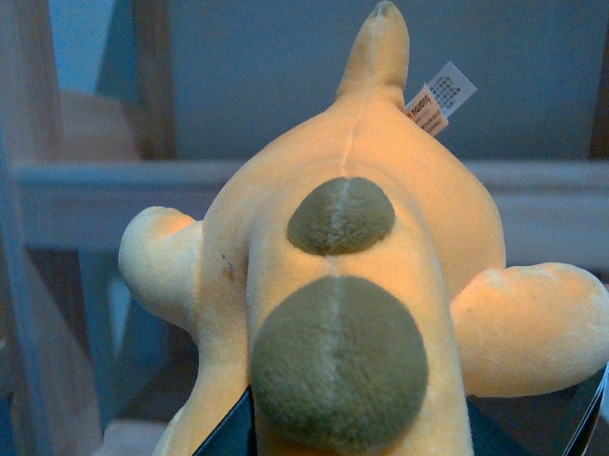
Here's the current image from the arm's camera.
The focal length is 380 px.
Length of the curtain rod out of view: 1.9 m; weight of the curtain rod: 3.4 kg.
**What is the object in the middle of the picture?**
A plush toy

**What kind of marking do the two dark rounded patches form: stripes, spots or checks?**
Spots

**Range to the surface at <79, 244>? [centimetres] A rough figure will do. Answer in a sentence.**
Looking through the camera, the surface at <79, 244> is about 31 centimetres away.

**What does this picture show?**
A soft yellow-orange stuffed toy with dark grey-green spots is seen close up in front of a pale wooden frame and a blue-grey background.

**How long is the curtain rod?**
The curtain rod is 1.9 m long.

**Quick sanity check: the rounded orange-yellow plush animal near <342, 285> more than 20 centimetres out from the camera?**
no

